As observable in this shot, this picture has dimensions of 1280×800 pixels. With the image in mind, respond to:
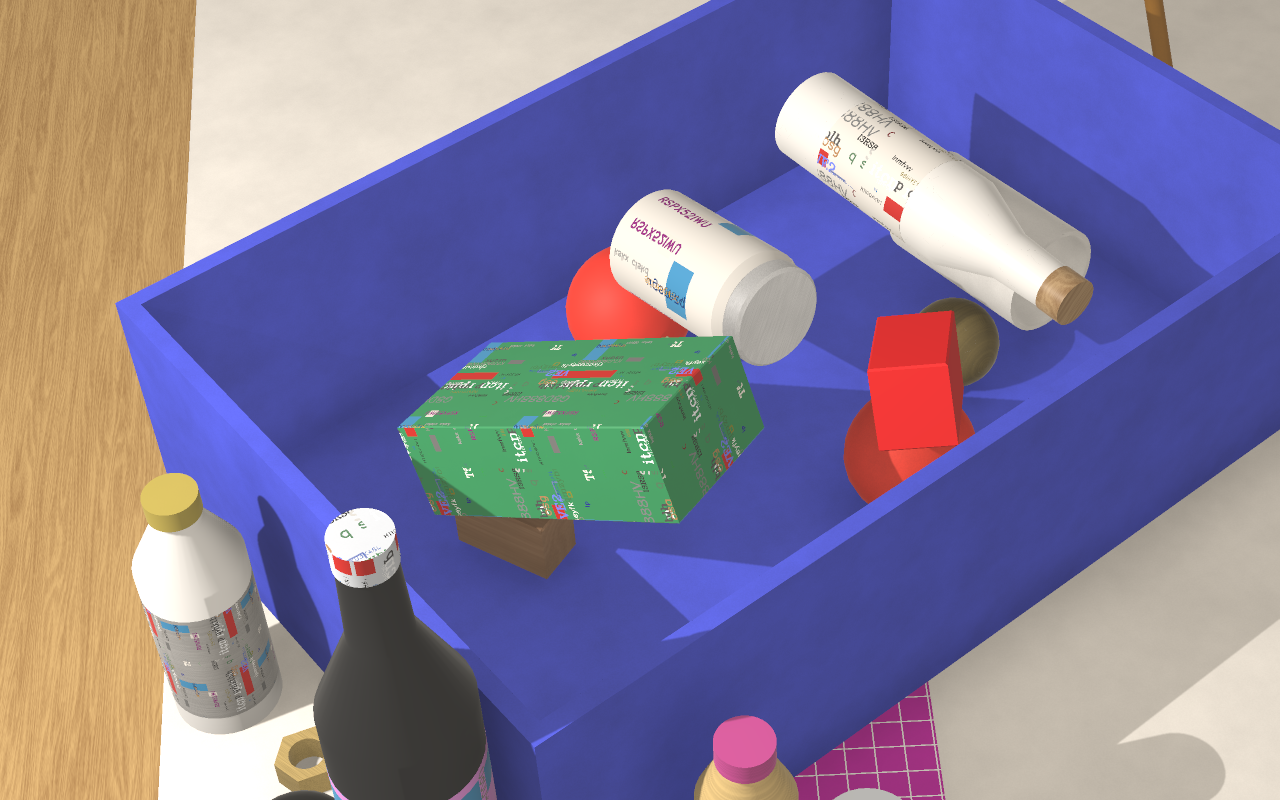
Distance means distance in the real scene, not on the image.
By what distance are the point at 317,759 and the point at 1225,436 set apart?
0.566m

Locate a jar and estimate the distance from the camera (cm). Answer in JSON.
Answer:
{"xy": [712, 276], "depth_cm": 123.8}

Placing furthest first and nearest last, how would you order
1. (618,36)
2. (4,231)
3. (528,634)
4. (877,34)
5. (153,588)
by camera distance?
(4,231), (618,36), (877,34), (528,634), (153,588)

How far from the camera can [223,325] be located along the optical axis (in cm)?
126.1

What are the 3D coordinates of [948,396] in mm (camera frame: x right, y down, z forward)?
(169, -2, 1177)

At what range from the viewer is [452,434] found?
3.949ft

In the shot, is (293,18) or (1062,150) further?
(293,18)

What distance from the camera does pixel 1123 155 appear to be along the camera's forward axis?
1.378 m

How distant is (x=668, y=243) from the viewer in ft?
4.156

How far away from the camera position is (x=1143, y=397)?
1186 millimetres

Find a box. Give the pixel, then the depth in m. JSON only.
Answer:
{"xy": [584, 429], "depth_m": 1.144}

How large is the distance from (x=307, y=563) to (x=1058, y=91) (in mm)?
590

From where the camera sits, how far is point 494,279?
1.391 metres

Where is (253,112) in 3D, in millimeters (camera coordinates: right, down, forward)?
(-291, -216, 1617)

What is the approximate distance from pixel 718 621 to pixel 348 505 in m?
0.366

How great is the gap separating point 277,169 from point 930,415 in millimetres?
598

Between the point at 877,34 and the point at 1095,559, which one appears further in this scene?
the point at 877,34

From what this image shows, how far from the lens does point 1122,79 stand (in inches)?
52.91

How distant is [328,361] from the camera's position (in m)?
1.335
